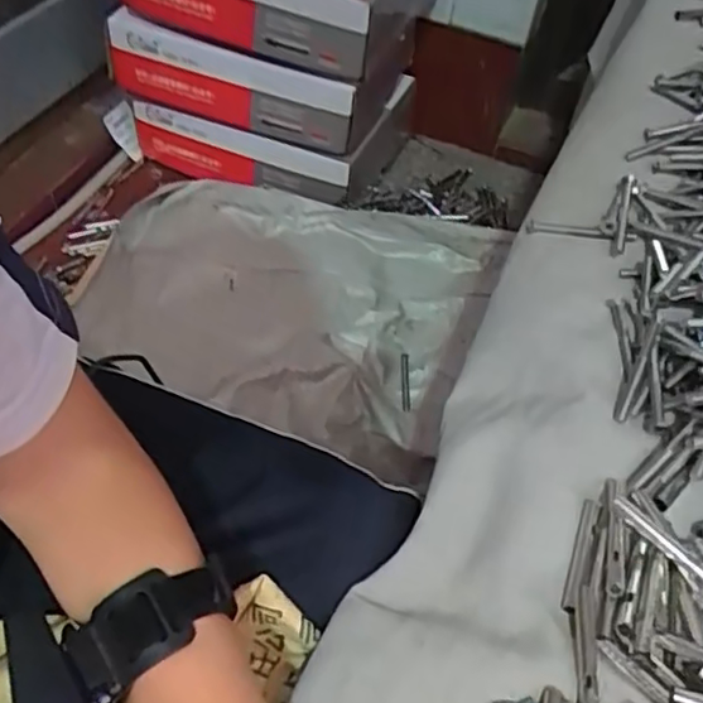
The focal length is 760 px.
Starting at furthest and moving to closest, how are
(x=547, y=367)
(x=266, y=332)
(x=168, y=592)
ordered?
(x=266, y=332) → (x=547, y=367) → (x=168, y=592)

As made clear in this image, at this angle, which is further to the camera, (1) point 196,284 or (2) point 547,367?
(1) point 196,284

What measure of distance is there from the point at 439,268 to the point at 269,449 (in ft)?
2.10

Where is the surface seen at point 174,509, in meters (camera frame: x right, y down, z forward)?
(-0.084, 0.075, 0.362)

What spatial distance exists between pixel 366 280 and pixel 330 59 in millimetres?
294

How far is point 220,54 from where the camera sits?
1.05m

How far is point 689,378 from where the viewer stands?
1.591 ft

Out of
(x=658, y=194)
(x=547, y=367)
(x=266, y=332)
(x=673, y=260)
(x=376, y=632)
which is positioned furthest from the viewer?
(x=266, y=332)

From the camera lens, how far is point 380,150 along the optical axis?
4.045 ft

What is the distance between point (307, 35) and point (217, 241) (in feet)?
0.95

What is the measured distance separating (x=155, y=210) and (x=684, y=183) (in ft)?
2.37

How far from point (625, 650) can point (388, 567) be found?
0.409 feet

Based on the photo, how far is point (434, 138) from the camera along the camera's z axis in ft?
4.43

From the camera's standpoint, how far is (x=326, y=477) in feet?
1.48

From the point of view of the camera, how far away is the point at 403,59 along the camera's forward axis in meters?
1.21

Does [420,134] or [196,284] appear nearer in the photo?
[196,284]

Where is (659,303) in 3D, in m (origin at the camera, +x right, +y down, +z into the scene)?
(0.216, -0.034, 0.532)

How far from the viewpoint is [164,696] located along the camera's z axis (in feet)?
1.02

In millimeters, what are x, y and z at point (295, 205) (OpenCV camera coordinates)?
(-81, -213, 1102)

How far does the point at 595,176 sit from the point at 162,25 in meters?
0.69

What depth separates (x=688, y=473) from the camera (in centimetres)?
45.3

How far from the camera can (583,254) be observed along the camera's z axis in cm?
58.0

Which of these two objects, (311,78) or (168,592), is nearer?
(168,592)
